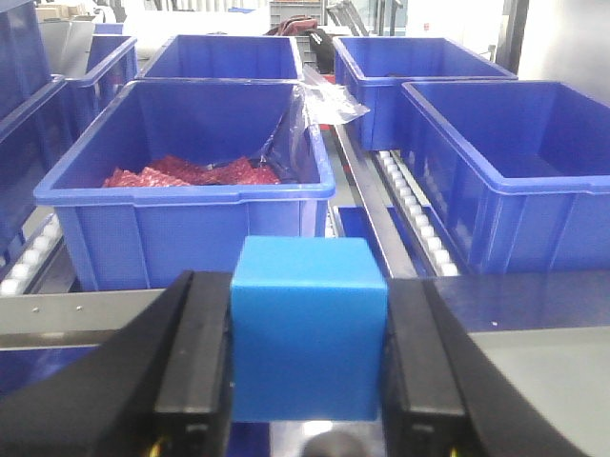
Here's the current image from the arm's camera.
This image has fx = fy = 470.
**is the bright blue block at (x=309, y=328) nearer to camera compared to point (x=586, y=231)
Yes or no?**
yes

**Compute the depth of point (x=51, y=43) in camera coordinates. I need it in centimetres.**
115.7 centimetres

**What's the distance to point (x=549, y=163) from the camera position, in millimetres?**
993 millimetres

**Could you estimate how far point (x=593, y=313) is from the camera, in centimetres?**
55.2 centimetres

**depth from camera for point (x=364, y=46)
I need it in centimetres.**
133.4 centimetres

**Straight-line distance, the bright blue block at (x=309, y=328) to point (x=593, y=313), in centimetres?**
57.1 centimetres

